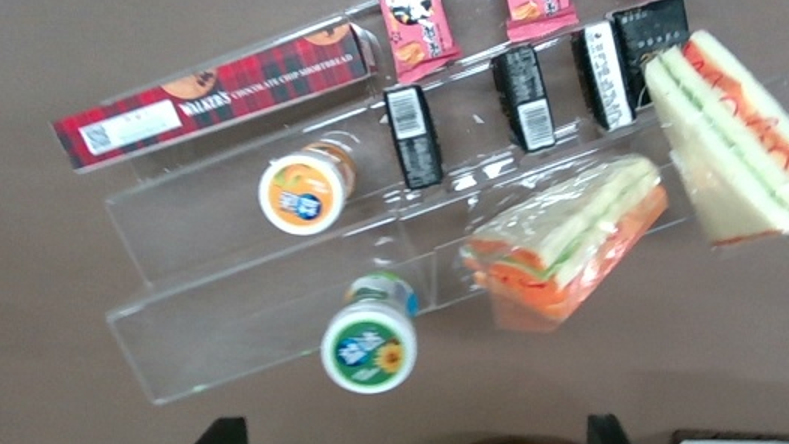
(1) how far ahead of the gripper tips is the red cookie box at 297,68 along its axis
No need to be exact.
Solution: About 286 mm.
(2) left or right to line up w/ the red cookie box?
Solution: Left.
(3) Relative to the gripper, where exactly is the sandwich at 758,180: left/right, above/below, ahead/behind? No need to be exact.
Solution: Travel 178 mm to the right, 55 mm up and 180 mm forward.
